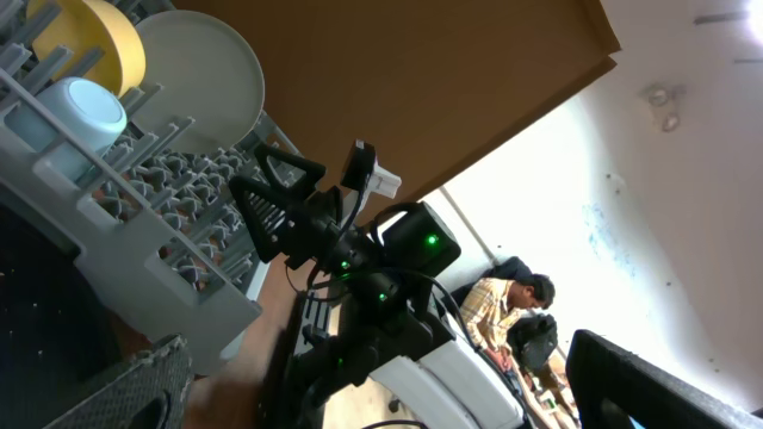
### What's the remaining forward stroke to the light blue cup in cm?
around 26.2 cm

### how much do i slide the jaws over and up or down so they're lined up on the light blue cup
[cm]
left by 25.3 cm, up by 1.3 cm

